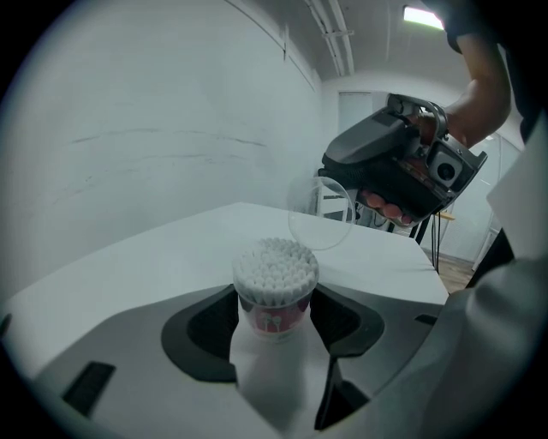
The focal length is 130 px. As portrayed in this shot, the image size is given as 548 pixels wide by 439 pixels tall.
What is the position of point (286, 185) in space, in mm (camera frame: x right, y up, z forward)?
(123, 330, 1213)

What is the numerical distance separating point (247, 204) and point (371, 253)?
1.374 ft

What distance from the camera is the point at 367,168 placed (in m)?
0.086

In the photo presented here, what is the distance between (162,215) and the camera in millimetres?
427

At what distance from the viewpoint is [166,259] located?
180 millimetres

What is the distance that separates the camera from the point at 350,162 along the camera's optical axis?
3.04 inches

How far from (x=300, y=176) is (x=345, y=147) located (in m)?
1.465

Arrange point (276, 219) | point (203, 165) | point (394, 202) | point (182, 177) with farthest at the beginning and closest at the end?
point (203, 165), point (182, 177), point (276, 219), point (394, 202)

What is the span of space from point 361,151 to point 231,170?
2.321ft

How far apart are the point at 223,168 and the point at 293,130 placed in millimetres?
869

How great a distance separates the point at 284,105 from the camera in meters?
0.895

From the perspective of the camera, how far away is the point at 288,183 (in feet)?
4.055

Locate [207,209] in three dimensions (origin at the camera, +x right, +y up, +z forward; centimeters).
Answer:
(-32.9, 5.2, 60.7)

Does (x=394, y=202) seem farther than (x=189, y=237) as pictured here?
No

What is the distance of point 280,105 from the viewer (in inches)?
33.55

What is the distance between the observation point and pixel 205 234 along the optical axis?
10.55 inches

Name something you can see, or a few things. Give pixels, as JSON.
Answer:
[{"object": "open cotton swab container", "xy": [274, 287]}, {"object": "clear lid", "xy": [321, 215]}]

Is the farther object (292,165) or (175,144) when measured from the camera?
(292,165)
